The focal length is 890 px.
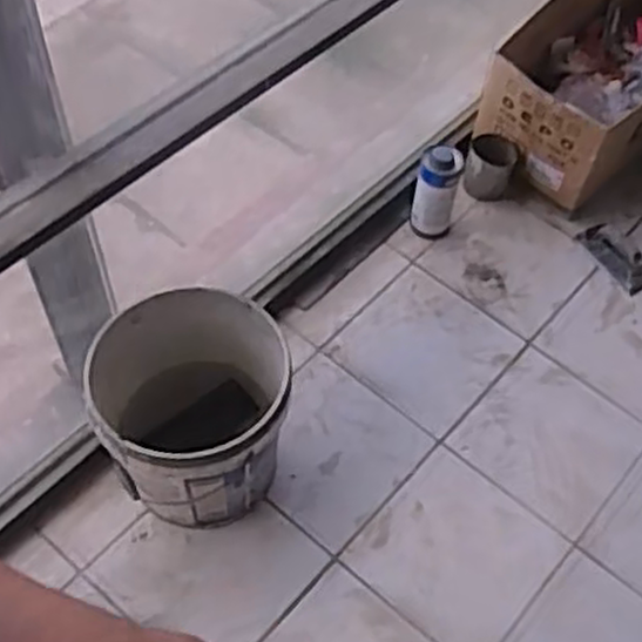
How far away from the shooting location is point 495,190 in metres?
2.064

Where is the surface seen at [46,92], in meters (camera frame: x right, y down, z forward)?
(-0.338, -0.282, 1.129)

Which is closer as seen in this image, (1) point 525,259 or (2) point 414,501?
(2) point 414,501

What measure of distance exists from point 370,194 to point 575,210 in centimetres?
49.8

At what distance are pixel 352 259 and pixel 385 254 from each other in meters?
0.075

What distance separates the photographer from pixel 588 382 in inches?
70.20

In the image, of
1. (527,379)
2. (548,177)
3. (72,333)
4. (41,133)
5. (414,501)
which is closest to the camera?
(41,133)

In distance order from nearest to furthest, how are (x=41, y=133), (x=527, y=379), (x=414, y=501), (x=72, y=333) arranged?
(x=41, y=133) < (x=72, y=333) < (x=414, y=501) < (x=527, y=379)

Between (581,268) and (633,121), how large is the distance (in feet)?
1.094

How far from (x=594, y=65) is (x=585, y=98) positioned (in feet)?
0.319

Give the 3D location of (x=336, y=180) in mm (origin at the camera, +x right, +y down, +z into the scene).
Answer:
(37, -333, 2122)

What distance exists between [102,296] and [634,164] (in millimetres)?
1398

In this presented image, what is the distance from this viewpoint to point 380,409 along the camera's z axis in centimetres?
174.0

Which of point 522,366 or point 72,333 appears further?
point 522,366

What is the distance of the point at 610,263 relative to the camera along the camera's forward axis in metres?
1.972

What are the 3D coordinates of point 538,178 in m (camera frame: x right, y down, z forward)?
(0.494, -0.322, 2.011)

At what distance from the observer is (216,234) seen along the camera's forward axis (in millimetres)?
2437

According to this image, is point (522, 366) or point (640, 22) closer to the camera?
point (522, 366)

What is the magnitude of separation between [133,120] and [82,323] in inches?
14.73

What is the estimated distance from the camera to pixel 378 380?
5.862 ft

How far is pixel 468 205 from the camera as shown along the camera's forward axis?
6.757 feet

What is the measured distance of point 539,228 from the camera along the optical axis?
2020 mm

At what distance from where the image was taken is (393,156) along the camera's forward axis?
213.8 cm
